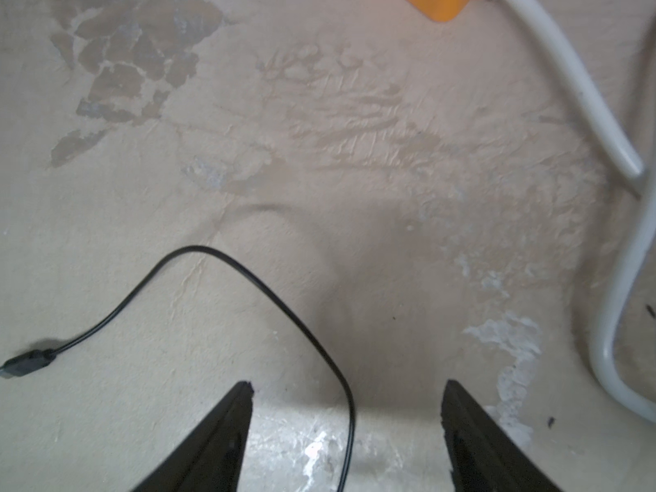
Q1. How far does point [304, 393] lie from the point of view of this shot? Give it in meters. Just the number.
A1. 0.130

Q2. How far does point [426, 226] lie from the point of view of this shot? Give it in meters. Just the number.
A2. 0.128

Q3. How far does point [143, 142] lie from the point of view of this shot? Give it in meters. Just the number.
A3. 0.152

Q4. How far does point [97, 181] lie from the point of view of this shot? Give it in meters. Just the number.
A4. 0.155

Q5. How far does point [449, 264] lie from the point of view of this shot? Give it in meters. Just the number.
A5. 0.125

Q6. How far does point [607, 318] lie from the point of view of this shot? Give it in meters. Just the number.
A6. 0.103

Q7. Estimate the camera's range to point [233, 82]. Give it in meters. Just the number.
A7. 0.148

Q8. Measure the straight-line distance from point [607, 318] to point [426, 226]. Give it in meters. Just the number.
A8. 0.078

